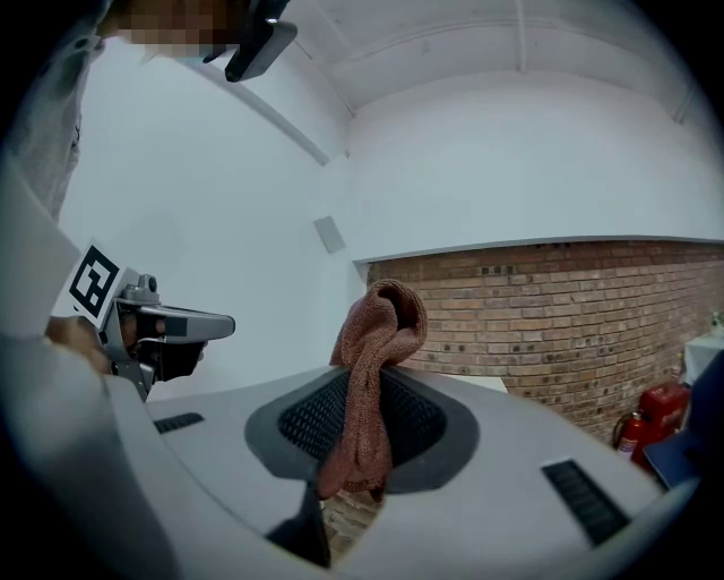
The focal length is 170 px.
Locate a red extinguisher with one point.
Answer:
(630, 433)

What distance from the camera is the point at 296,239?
0.94m

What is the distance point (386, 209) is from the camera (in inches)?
44.56

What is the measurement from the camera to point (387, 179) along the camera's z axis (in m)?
1.17

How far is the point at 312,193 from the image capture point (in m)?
1.07

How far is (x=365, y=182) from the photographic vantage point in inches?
49.67

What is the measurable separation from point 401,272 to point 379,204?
0.51m

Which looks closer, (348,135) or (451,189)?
(451,189)

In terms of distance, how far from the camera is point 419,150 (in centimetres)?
106.9

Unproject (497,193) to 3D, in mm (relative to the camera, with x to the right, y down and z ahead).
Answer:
(776, -526, 780)

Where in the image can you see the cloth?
(371, 375)

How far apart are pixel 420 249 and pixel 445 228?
0.20m

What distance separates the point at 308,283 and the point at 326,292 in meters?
0.14

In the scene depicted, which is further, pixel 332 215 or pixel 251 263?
pixel 332 215

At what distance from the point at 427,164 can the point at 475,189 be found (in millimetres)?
397

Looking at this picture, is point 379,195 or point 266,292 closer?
point 266,292

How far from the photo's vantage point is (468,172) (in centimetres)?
87.4

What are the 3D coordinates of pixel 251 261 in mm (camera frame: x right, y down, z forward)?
(-535, -105, 721)

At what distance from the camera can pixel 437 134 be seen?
1010mm
